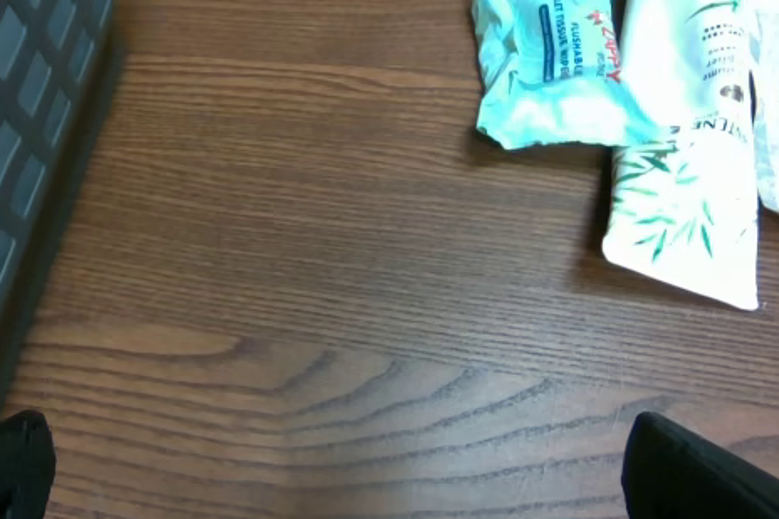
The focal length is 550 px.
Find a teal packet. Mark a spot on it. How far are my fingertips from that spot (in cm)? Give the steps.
Where the fingertips would meet: pixel (325, 442), depth: about 9.5 cm
Teal packet: pixel (556, 99), depth: about 24.9 cm
Ahead = object depth - fingertip depth = 24.9 - 9.5 = 15.4 cm
Right of the fingertips: about 10.4 cm
Down from the fingertips: about -10.2 cm
Straight-line distance = sqrt(ahead^2 + right^2 + down^2) = sqrt(15.4^2 + 10.4^2 + (-10.2)^2) = 21.2 cm
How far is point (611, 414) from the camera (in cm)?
22.2
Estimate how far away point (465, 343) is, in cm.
23.9
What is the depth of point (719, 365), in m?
0.226
